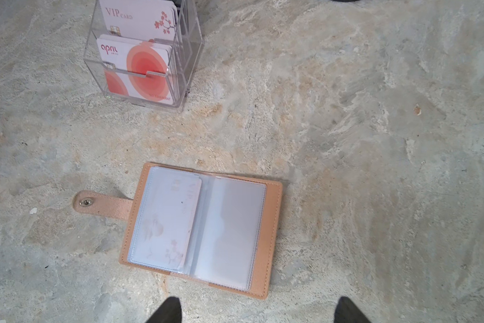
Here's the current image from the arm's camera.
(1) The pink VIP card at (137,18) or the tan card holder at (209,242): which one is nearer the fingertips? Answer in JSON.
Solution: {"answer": "tan card holder"}
